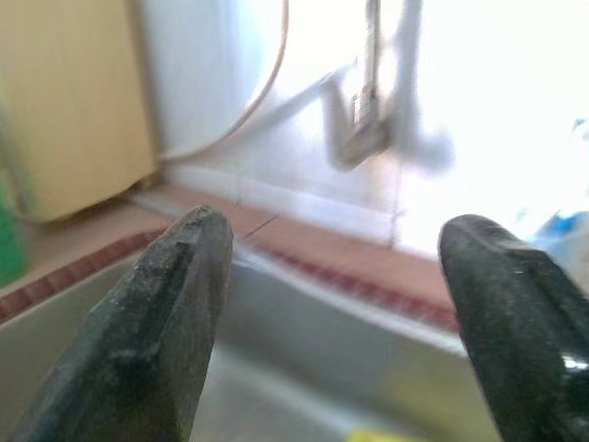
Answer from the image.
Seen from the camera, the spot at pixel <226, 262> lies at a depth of 0.097 m.
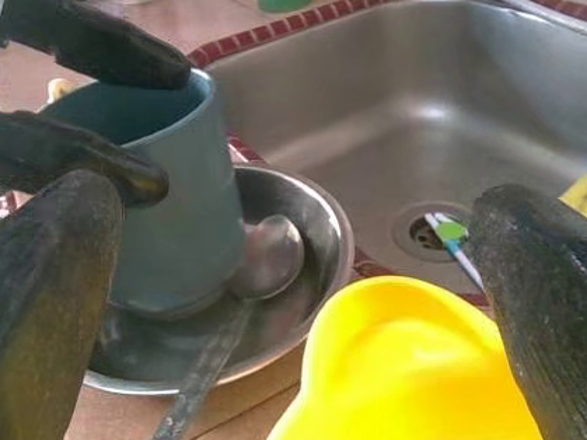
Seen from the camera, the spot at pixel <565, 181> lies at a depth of 0.532 m.
